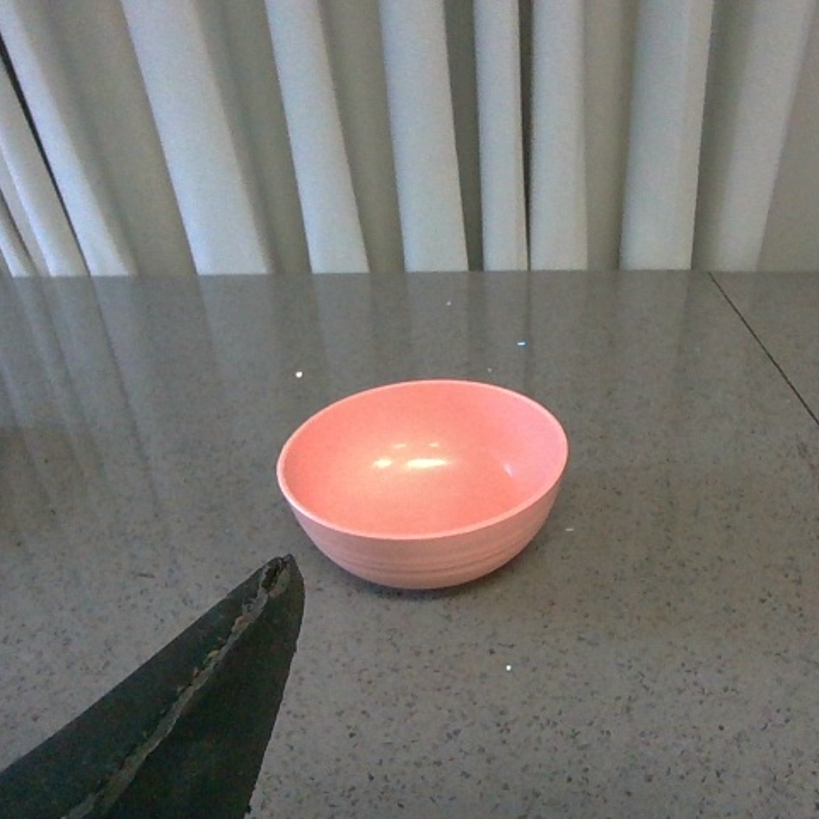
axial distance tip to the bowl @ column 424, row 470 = 244 mm.
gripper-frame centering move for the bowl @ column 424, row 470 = 52 mm left, then 149 mm down.
